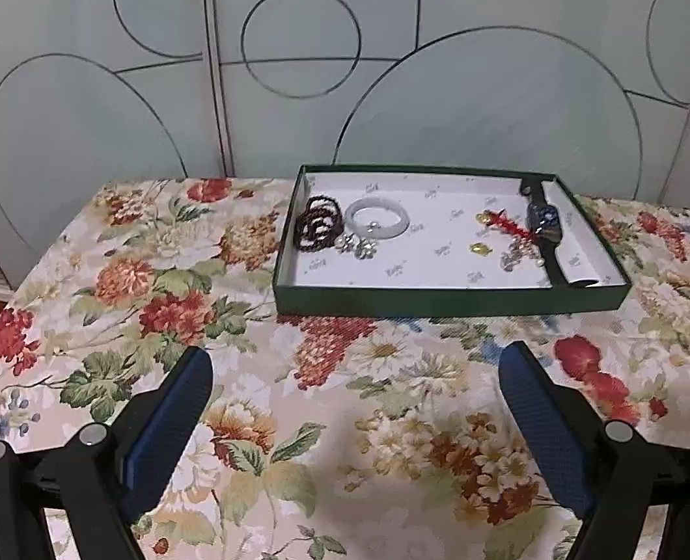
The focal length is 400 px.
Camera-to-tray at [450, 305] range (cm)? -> about 31.8 cm
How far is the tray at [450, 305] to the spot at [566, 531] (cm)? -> about 20.1 cm
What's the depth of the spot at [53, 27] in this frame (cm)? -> about 37.6 cm
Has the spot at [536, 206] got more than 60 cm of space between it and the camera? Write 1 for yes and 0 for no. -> 0
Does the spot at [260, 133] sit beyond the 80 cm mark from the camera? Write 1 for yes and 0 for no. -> 0
